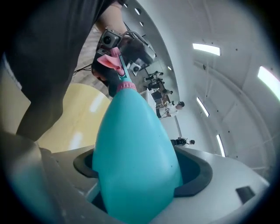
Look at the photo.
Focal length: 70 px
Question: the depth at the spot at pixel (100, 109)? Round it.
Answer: 54 cm

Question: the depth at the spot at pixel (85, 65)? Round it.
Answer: 121 cm

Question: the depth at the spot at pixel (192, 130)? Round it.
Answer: 382 cm

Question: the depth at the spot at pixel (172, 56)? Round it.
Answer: 301 cm

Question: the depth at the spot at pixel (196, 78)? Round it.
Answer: 337 cm

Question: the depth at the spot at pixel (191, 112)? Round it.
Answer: 449 cm

